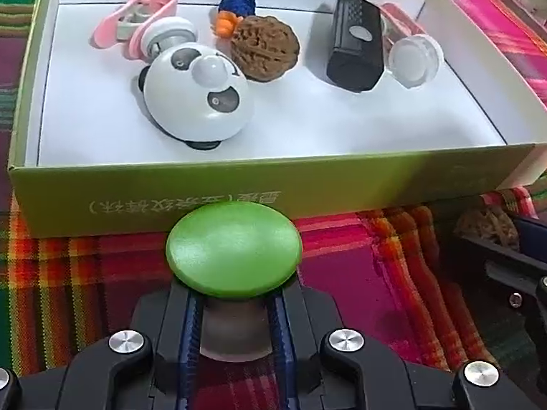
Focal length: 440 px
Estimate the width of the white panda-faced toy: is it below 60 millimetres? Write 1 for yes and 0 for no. 1
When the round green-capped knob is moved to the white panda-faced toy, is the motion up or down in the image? Up.
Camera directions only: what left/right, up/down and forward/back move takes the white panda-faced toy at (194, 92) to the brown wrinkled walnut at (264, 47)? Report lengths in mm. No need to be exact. Right 28 millimetres / up 23 millimetres / forward 27 millimetres.
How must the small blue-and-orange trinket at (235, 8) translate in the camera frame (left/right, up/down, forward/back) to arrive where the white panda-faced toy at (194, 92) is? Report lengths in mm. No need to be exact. Left 16 millimetres / down 50 millimetres / back 54 millimetres.
